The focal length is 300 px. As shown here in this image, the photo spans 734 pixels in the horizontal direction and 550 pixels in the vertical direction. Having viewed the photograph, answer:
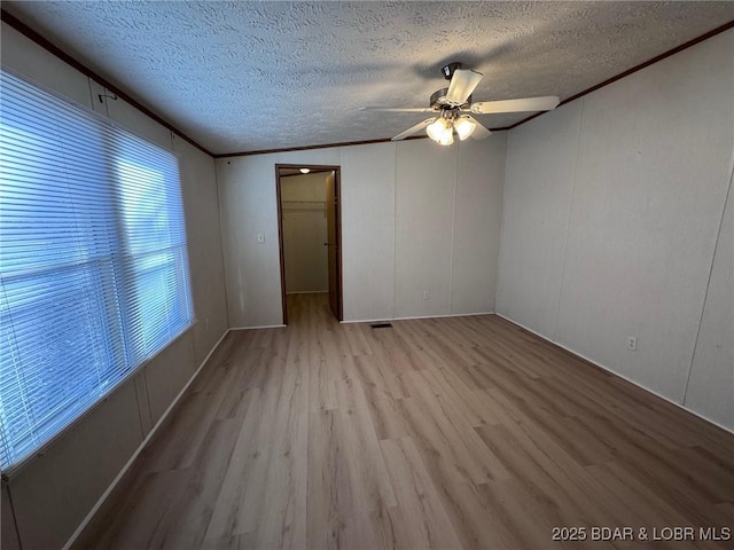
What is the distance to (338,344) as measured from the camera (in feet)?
11.2

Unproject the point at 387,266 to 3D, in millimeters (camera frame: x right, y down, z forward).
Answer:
(273, -117, 4078)

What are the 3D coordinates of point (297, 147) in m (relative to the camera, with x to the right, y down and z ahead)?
(-0.84, -1.54, 3.61)

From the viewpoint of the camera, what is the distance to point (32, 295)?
1172 millimetres

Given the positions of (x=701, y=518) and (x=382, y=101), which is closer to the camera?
(x=701, y=518)

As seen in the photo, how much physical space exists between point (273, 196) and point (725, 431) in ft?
14.3

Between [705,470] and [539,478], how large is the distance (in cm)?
92

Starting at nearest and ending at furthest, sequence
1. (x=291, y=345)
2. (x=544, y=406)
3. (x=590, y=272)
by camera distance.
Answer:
(x=544, y=406)
(x=590, y=272)
(x=291, y=345)

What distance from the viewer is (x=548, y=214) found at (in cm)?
330

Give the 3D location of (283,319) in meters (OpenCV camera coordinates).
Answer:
(-1.11, 0.59, 4.01)

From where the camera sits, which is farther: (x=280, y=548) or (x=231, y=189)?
(x=231, y=189)

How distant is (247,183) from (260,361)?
2.12 metres

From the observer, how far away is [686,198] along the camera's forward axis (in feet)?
6.73

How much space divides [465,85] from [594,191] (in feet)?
6.28

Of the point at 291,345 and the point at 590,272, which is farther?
the point at 291,345

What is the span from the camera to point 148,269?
6.61 ft

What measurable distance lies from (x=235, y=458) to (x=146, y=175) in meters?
1.92

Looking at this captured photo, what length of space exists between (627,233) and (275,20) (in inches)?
114

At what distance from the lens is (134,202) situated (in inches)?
73.7

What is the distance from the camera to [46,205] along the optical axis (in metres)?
1.25

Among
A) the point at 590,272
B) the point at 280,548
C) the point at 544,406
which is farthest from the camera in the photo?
the point at 590,272

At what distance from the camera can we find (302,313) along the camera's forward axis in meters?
4.59

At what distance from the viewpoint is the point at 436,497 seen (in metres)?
1.50
